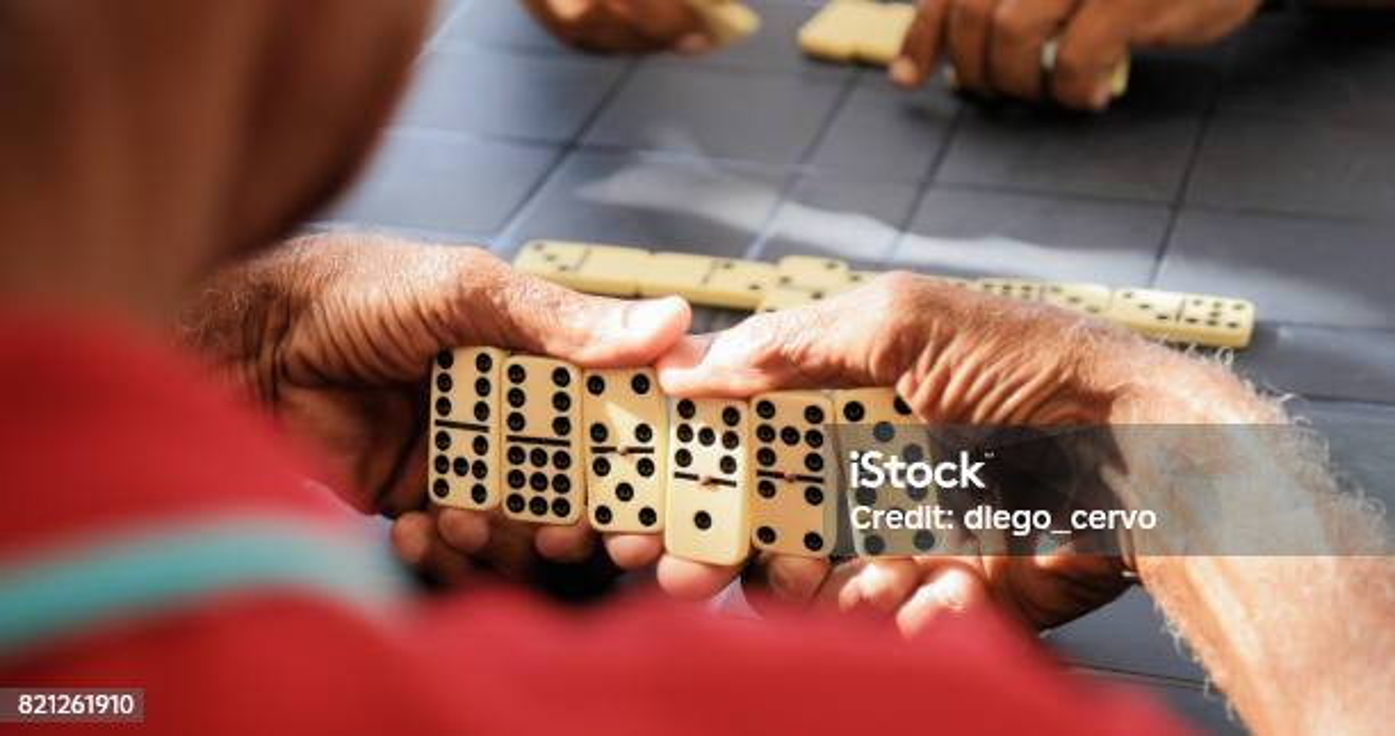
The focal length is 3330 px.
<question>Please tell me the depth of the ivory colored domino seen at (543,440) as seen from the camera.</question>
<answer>38.3 in</answer>
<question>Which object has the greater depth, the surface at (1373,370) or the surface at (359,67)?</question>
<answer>the surface at (1373,370)</answer>
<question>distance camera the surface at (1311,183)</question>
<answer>49.5 in</answer>
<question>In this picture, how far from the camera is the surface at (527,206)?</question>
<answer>50.2 in</answer>
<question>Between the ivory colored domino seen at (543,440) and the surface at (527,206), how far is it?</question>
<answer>12.3 in</answer>
